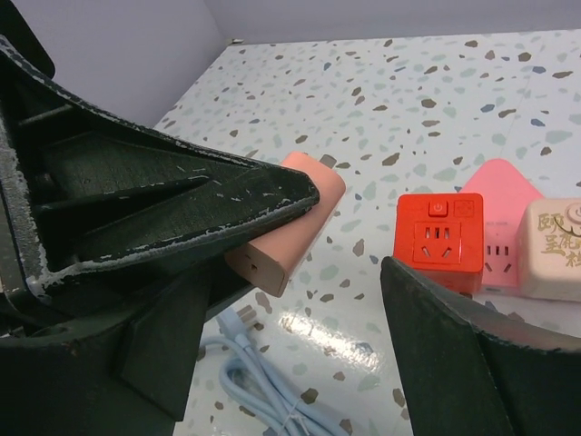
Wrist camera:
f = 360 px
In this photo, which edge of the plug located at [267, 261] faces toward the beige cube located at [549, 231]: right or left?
right
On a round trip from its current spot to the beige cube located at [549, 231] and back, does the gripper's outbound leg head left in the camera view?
no
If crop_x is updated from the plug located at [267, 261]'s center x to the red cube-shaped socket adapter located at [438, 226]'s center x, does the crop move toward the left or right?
right
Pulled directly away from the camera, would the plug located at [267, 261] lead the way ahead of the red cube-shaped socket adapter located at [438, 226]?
no
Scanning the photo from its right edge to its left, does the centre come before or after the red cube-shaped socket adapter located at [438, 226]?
after
